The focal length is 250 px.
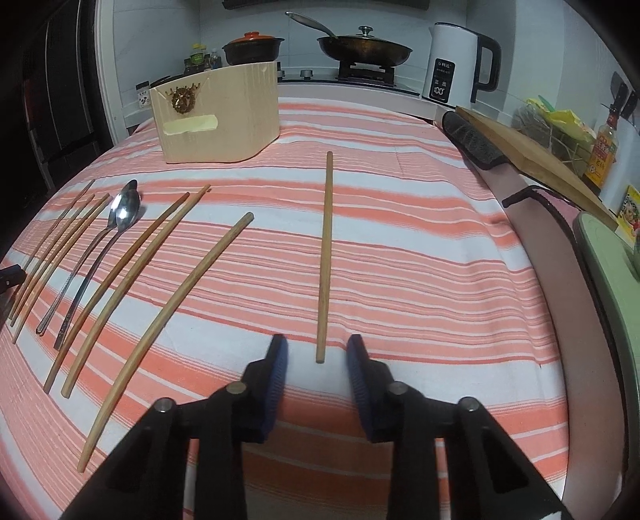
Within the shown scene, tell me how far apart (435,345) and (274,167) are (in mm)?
236

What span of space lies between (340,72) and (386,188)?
0.708 metres

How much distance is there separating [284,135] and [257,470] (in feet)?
1.289

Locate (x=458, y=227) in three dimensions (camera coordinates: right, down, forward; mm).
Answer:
(125, -43, 186)

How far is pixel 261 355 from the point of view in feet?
0.399

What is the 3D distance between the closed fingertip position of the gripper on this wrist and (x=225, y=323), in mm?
54

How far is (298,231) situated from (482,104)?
83.5 centimetres

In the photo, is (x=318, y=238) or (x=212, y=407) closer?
(x=212, y=407)

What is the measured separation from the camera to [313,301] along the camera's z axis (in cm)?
14.3

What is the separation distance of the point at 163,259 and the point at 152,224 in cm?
5.3

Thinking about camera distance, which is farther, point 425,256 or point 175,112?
point 175,112

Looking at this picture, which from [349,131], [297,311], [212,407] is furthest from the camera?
[349,131]

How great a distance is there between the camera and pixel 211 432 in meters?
0.056

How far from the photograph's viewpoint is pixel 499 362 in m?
0.108

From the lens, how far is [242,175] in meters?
0.246

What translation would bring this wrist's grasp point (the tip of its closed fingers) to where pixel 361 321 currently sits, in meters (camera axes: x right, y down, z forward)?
(0.025, -0.012, 0.005)

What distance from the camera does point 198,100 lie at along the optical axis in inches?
8.23

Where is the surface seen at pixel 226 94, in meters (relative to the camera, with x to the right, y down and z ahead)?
(-0.099, -0.203, 0.204)

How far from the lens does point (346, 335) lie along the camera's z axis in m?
0.129

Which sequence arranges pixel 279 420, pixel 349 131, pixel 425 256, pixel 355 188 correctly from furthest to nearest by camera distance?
1. pixel 349 131
2. pixel 355 188
3. pixel 425 256
4. pixel 279 420

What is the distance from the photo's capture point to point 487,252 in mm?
164

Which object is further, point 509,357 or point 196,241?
point 196,241

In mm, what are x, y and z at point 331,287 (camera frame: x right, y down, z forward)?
(10, 6, 150)

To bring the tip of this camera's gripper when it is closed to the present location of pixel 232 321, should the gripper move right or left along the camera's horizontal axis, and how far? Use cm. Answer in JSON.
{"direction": "left", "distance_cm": 4.9}

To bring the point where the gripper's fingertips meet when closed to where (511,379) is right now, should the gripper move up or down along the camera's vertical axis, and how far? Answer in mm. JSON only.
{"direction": "down", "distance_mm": 23}

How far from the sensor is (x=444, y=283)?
5.92 inches

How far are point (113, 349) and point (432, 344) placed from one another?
199 mm
